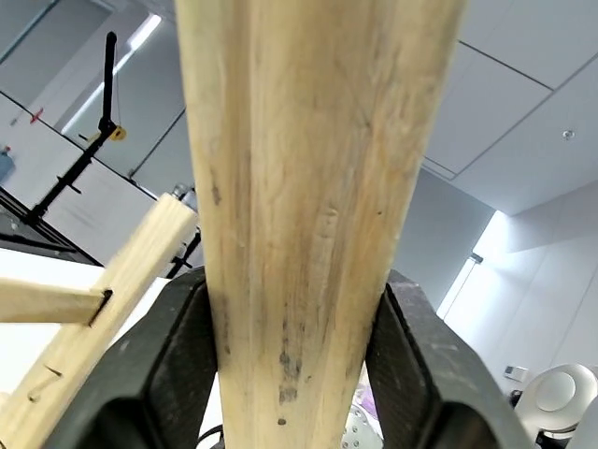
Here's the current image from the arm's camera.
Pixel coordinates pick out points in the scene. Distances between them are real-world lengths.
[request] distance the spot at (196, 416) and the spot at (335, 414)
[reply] ~1.7 inches.
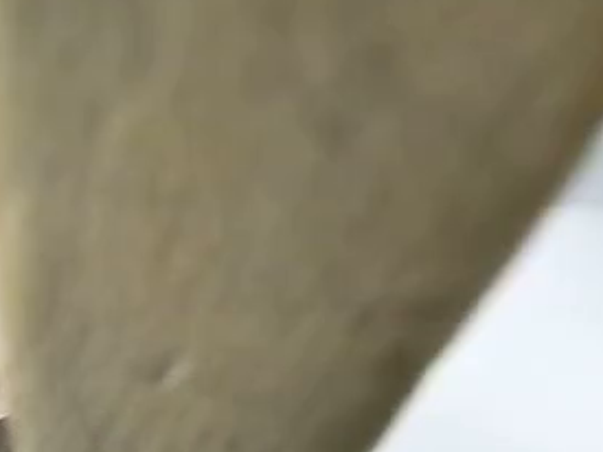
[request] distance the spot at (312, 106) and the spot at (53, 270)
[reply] ~0.7 inches.
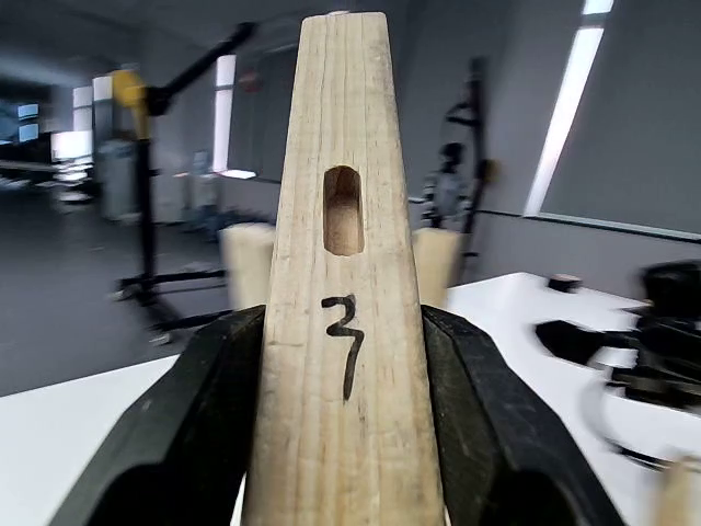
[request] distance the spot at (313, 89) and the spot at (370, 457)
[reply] ~4.7 inches.
